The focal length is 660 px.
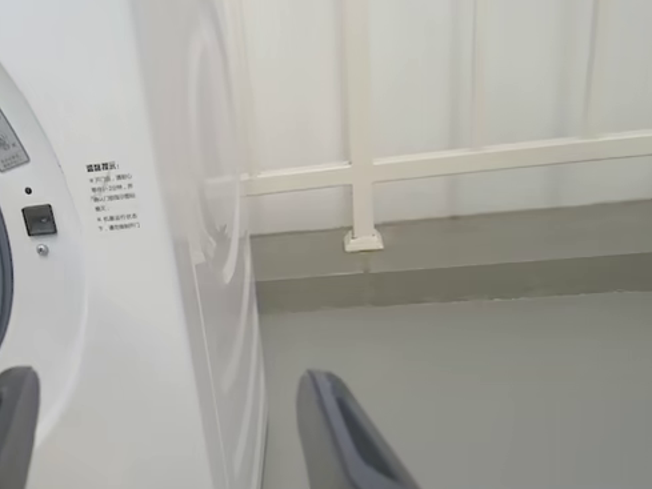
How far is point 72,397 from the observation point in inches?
18.38

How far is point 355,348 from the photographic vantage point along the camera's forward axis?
1180mm

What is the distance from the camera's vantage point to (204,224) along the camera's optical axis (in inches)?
21.41

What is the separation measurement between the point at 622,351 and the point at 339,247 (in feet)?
1.77

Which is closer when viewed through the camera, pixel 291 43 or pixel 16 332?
pixel 16 332

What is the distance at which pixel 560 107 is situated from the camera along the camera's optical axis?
1.43 meters

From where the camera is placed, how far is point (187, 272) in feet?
1.51

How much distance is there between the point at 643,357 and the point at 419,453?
408mm

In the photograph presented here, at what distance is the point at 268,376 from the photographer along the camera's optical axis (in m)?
1.10

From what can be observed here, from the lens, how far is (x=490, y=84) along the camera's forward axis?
1408 mm

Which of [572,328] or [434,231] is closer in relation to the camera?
[572,328]

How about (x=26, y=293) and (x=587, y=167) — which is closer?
(x=26, y=293)

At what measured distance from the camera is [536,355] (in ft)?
3.70

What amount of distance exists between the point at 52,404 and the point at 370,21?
107.5 centimetres

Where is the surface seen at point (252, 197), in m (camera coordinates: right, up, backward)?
(-0.164, 0.103, -1.465)

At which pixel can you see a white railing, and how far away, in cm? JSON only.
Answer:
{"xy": [562, 144], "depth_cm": 139.2}

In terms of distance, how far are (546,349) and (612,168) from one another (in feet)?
1.78

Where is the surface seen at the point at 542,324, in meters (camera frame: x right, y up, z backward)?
(0.350, -0.140, -1.219)
